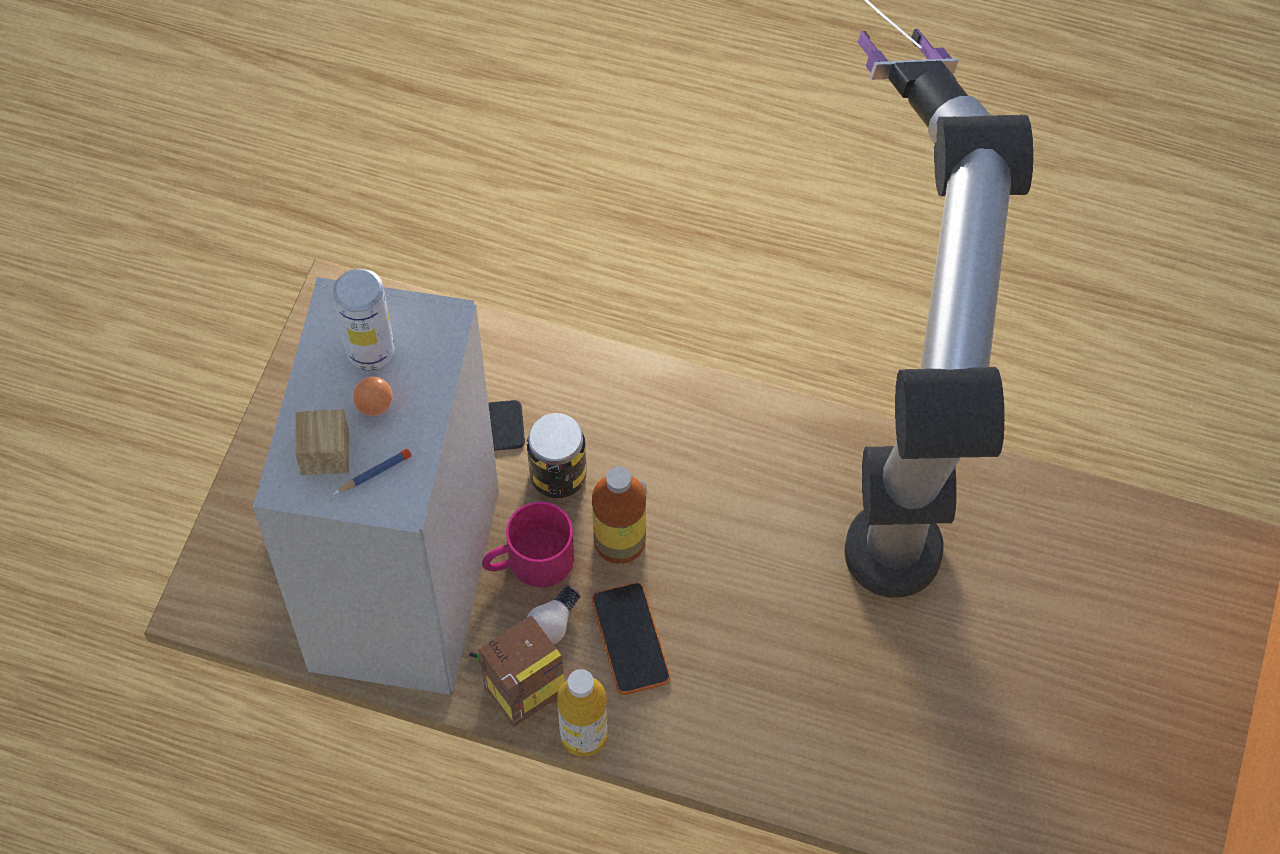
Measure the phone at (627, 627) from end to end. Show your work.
Actual span ~ 13.9 cm
Opposite edges: (616, 587), (645, 689)
Span in pixels = sqrt((645 - 616)**2 + (689 - 587)**2) = 106 px
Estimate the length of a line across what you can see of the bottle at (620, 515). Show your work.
Actual span ~ 6.4 cm
Opposite edges: (593, 515), (645, 515)
Span in pixels = 645 - 593 = 52 px
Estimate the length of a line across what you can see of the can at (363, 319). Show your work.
Actual span ~ 5.2 cm
Opposite edges: (340, 324), (388, 314)
Span in pixels = sqrt((388 - 340)**2 + (324 - 314)**2) = 49 px
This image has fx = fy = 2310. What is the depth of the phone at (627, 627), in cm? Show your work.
Distance = focal length * actual span / span in pixels = 2310 * 13.9 / 106 = 302.9 cm
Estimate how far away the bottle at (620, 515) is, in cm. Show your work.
Distance = focal length * actual span / span in pixels = 2310 * 6.4 / 52 = 284.3 cm
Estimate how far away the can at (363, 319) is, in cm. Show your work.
Distance = focal length * actual span / span in pixels = 2310 * 5.2 / 49 = 245.1 cm
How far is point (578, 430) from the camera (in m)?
2.911
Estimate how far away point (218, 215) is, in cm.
411.7
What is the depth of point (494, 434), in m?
3.020
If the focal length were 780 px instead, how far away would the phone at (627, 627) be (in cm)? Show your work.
Distance = focal length * actual span / span in pixels = 780 * 13.9 / 106 = 102.3 cm
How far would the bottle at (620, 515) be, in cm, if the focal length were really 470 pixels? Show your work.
Distance = focal length * actual span / span in pixels = 470 * 6.4 / 52 = 57.8 cm
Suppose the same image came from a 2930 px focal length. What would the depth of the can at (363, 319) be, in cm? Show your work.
Distance = focal length * actual span / span in pixels = 2930 * 5.2 / 49 = 310.9 cm
